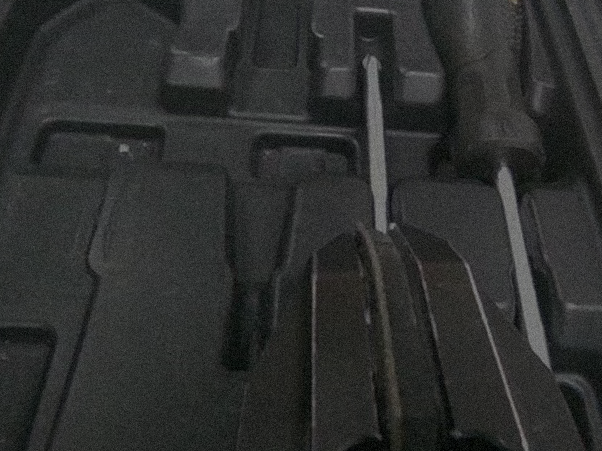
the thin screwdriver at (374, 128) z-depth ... 13 cm
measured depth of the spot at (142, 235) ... 11 cm
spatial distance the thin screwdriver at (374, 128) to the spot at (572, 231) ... 5 cm
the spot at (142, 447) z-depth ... 9 cm
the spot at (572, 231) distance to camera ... 11 cm
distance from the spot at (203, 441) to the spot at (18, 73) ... 10 cm
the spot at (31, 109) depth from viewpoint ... 13 cm
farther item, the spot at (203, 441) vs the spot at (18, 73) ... The spot at (18, 73)
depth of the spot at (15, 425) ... 10 cm
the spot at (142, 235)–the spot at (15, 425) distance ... 4 cm
